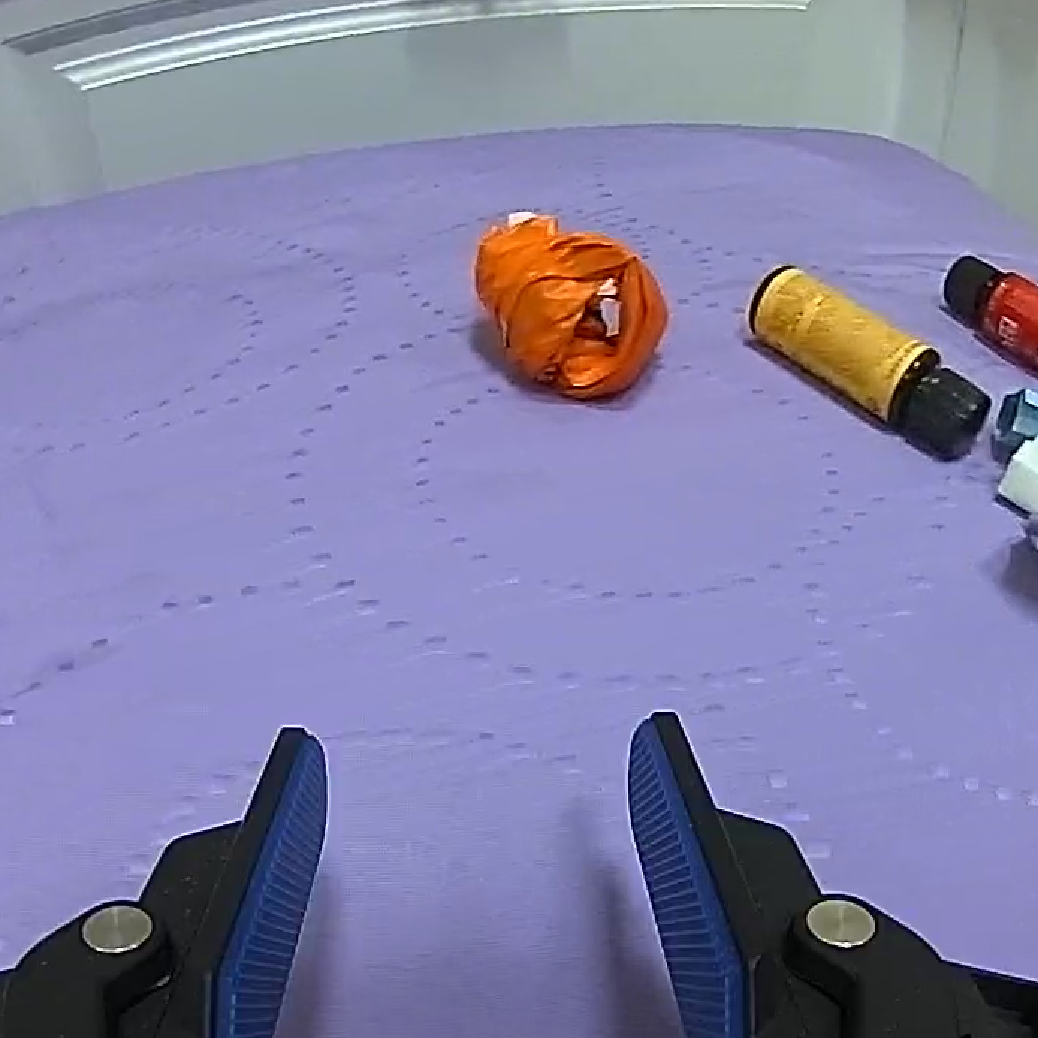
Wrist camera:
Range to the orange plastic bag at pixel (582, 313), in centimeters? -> approximately 23.2 cm
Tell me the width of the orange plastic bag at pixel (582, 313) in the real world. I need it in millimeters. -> approximately 53 mm
